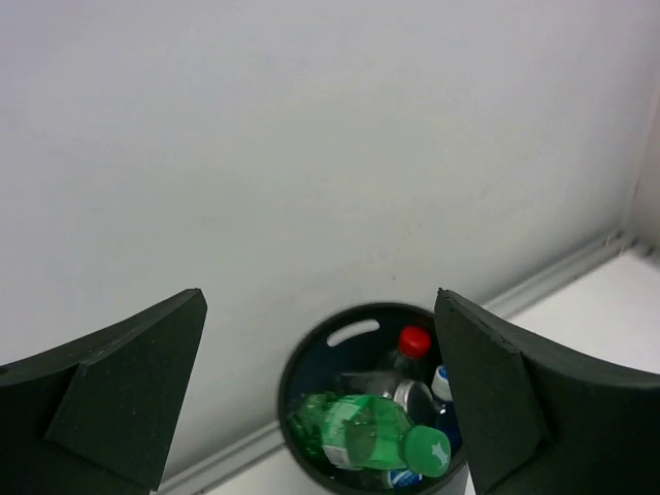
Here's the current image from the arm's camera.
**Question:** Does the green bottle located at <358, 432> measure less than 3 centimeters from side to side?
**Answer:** no

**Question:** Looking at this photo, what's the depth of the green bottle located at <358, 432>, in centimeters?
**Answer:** It's 31.0 centimeters away.

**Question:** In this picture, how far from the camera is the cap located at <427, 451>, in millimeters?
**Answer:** Its depth is about 281 millimeters.

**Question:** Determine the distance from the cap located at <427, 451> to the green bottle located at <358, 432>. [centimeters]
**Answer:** The distance is about 5.5 centimeters.

